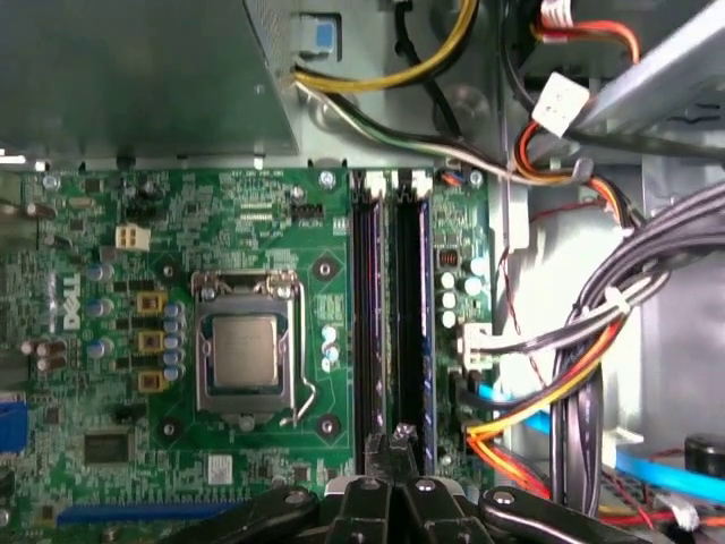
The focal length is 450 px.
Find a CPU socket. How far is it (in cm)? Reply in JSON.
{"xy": [245, 312], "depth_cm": 21.1}
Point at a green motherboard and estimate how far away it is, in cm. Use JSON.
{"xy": [179, 337], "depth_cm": 21.1}
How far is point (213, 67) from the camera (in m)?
0.137
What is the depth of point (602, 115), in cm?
14.4
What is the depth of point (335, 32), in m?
0.232
